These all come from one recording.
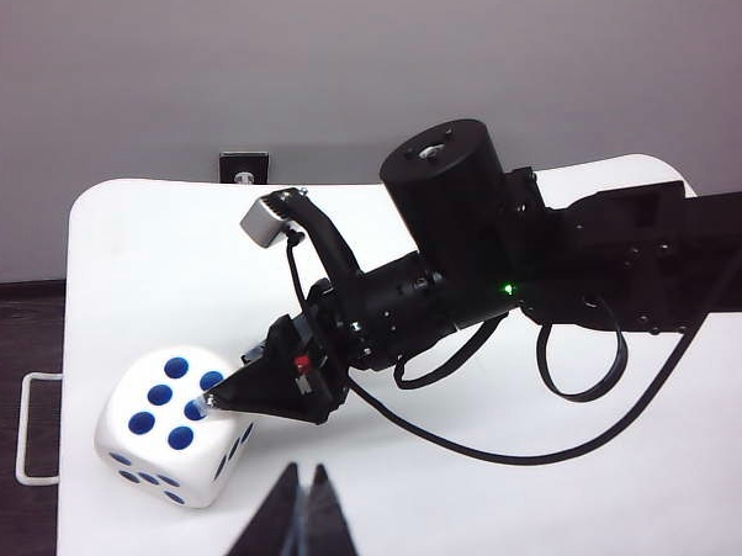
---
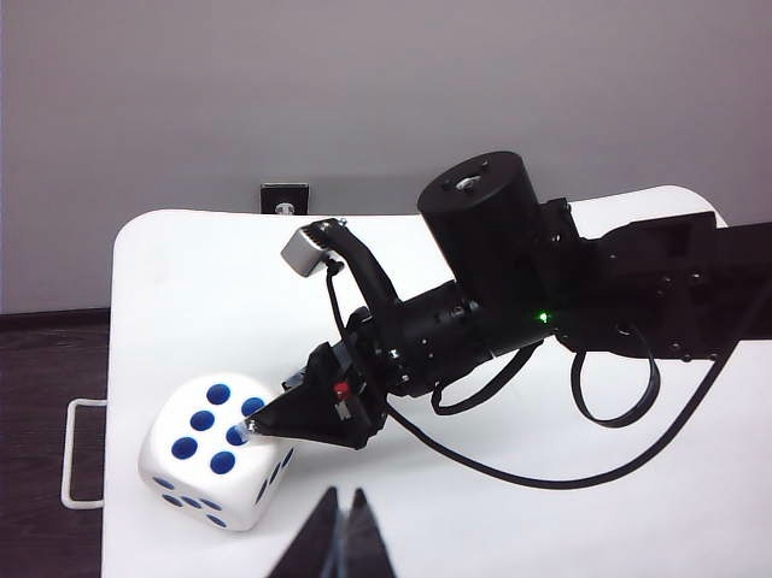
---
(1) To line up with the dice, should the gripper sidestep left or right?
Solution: left
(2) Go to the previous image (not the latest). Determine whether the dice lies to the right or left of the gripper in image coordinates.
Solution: left
